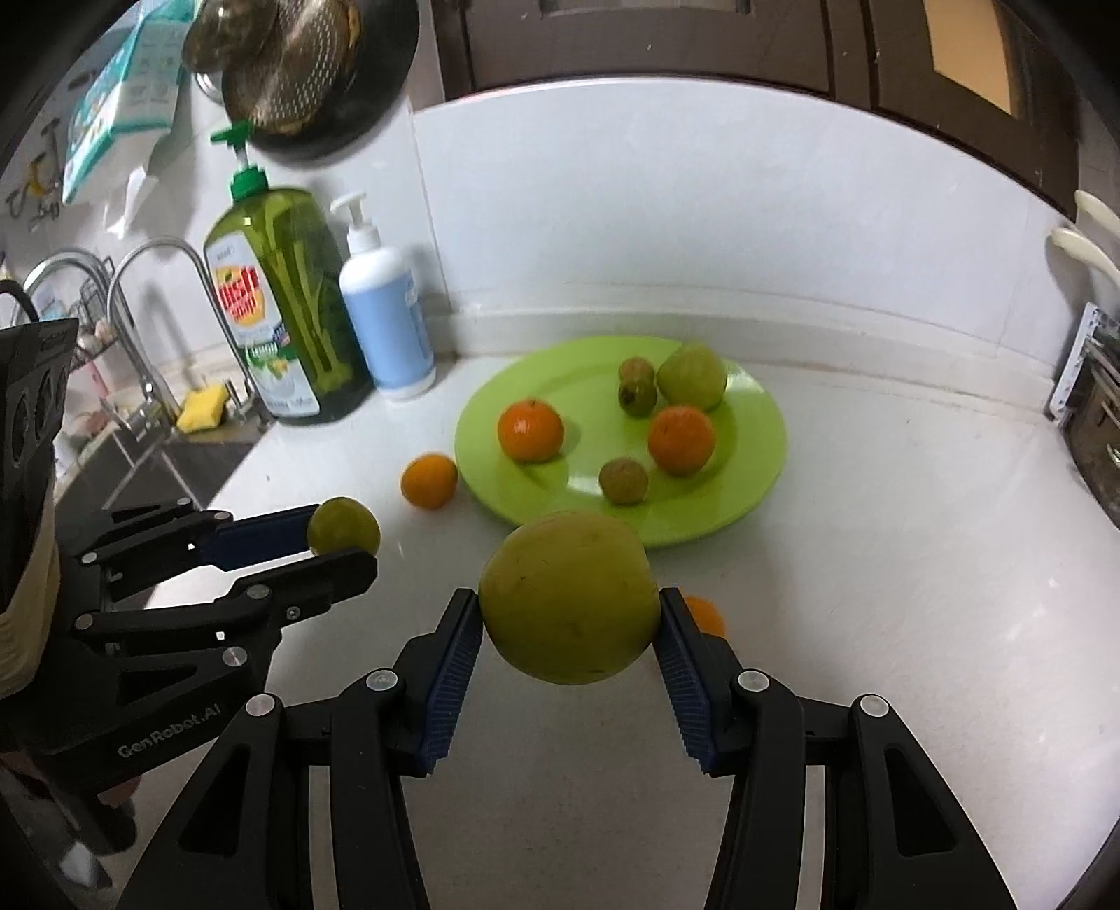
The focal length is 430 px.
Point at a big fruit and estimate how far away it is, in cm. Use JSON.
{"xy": [569, 601], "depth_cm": 9.8}
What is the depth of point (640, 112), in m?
0.23
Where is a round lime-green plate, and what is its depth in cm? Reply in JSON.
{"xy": [573, 377], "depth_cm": 33.9}
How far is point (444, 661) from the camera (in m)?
0.09
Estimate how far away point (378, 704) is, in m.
0.07
